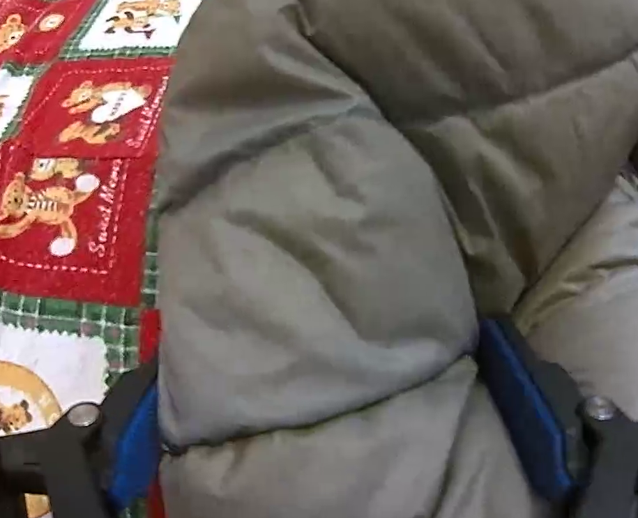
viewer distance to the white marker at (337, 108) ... not in view
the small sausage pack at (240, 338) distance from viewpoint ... not in view
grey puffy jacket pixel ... (404, 129)
